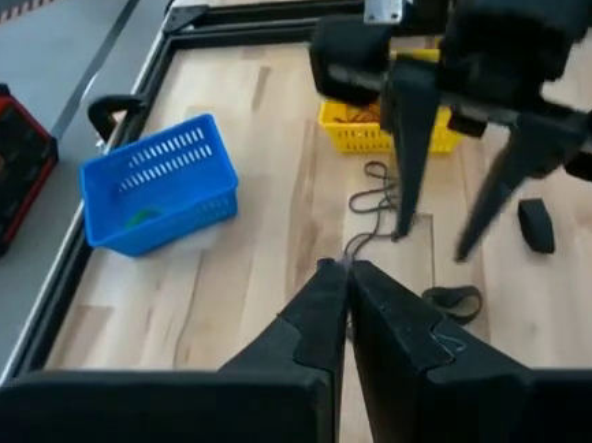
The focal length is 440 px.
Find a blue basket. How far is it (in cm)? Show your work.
Location: (159, 188)
Endpoints: (85, 219), (228, 161)
Size in the image = sqrt((228 - 85)**2 + (219 - 161)**2) = 154 px
Actual size ~ 16.2 cm
Distance = focal length * actual size / size in the image = 440 * 16.2 / 154 = 46.3 cm
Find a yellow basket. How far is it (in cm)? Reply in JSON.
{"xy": [356, 136], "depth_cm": 46.7}
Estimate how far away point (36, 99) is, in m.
2.017
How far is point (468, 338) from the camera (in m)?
0.067
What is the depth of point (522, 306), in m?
0.377
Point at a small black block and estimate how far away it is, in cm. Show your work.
Location: (536, 223)
Endpoints: (530, 198), (541, 252)
Size in the image = sqrt((541 - 530)**2 + (252 - 198)**2) = 55 px
Actual size ~ 5.1 cm
Distance = focal length * actual size / size in the image = 440 * 5.1 / 55 = 40.8 cm
